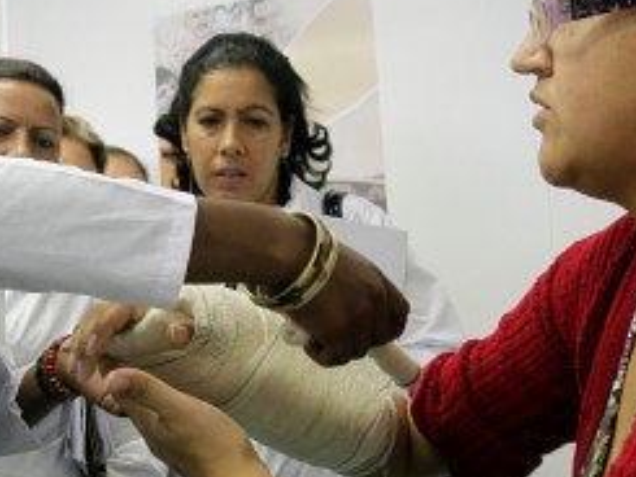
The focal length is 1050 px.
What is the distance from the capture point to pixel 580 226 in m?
2.57

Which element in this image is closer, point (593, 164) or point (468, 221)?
point (593, 164)

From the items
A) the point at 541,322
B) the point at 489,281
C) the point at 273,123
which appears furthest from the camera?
the point at 489,281

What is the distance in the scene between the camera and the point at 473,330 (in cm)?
262

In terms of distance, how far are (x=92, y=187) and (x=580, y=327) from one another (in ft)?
1.70

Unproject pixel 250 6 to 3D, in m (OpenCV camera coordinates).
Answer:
(-0.18, -0.62, 2.84)

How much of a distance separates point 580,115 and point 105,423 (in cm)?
123

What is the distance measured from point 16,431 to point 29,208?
704 mm

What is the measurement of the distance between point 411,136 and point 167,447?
1.86 metres

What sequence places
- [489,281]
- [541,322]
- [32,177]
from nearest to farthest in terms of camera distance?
[32,177] → [541,322] → [489,281]

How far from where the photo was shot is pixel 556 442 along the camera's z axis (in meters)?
1.20

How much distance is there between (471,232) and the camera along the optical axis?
265 centimetres

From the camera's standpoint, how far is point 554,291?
3.78ft

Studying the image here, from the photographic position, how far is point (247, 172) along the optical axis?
213cm

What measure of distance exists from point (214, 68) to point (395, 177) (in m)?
0.70

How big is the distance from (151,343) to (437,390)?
0.34m

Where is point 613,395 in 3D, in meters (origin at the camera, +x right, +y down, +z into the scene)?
(0.25, 0.14, 0.98)

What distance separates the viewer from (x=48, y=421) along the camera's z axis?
1718 mm

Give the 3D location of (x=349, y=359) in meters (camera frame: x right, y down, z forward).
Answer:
(0.03, 0.12, 1.07)

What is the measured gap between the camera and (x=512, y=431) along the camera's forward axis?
116 cm

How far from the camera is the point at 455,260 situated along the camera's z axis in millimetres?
2661

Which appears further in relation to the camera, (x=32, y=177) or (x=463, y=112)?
(x=463, y=112)
